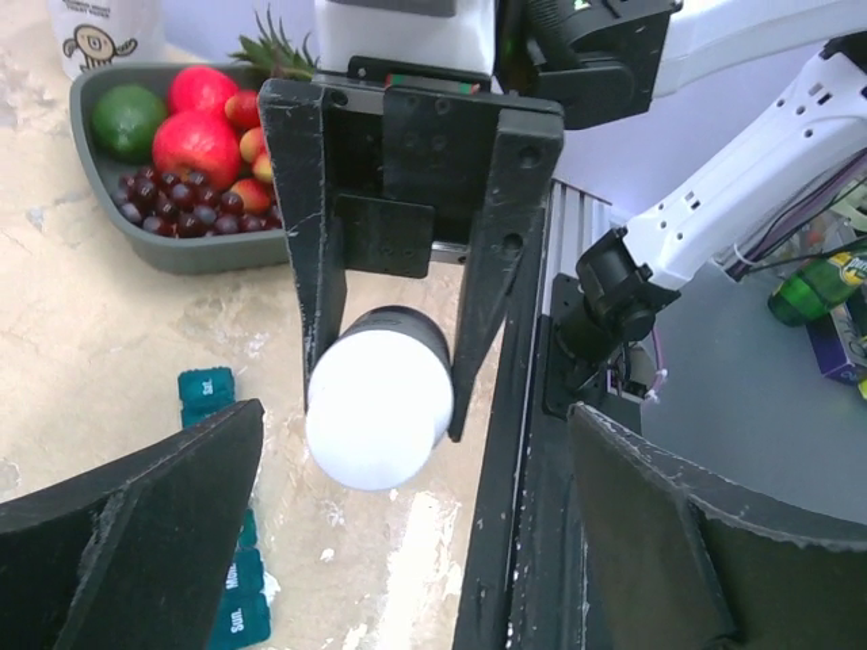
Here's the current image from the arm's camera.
**Could you tell me how far to the left or right the white cap near x=379, y=413 is from the fingers in centimetres? No need to be exact. Tell me briefly.**
1 cm to the left, more or less.

